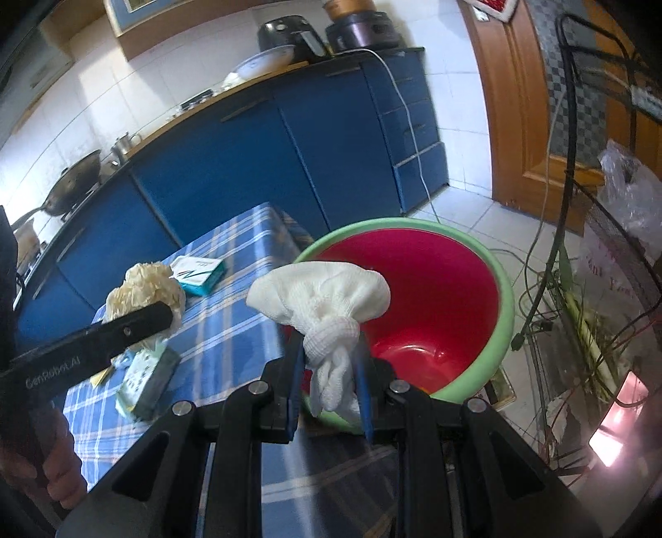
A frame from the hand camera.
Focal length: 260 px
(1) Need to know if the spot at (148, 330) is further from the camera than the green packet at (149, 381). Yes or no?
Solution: No.
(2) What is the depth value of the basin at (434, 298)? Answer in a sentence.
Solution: The camera is 34.2 cm from the basin at (434, 298).
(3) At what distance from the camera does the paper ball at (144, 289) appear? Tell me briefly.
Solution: Somewhere near 13.1 cm.
